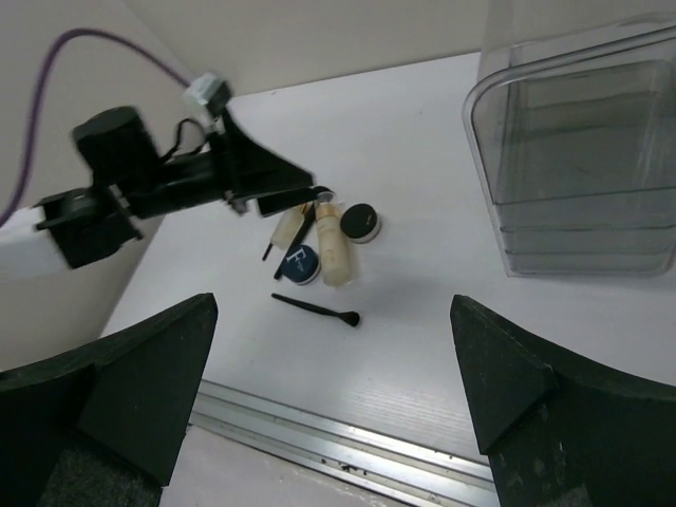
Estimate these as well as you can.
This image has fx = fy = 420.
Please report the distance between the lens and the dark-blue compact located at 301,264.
Roughly 67.2 cm from the viewpoint.
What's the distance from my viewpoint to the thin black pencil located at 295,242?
72.8 cm.
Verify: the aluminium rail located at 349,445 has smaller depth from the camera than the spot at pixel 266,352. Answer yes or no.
Yes
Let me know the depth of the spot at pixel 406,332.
It's roughly 56.6 cm from the lens.
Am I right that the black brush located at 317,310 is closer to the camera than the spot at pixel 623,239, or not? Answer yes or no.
No
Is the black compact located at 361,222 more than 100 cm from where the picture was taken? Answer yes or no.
No
